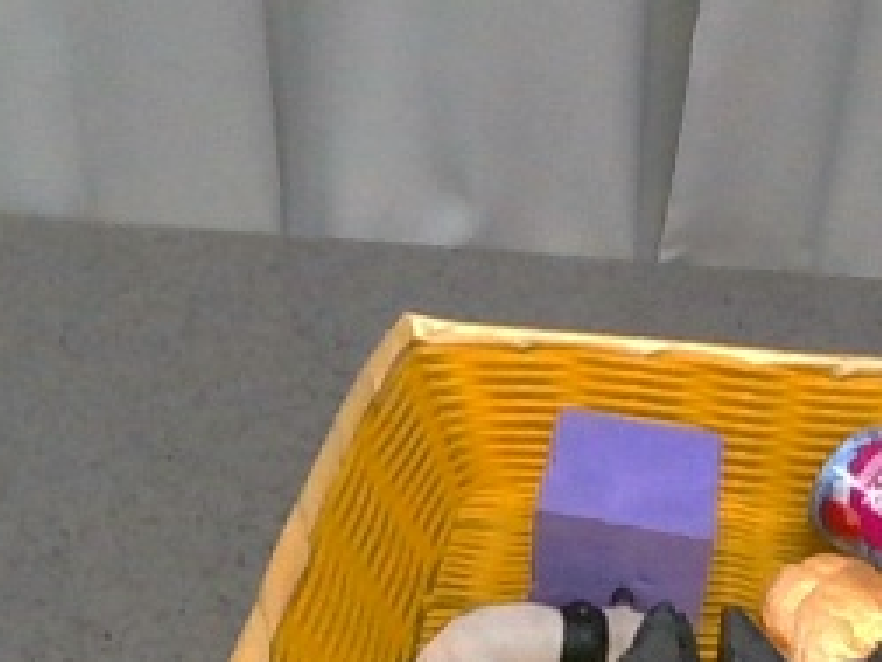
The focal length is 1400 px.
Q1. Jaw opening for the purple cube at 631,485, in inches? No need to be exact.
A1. Probably around 2 inches.

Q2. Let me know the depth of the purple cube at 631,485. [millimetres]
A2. Approximately 461 millimetres.

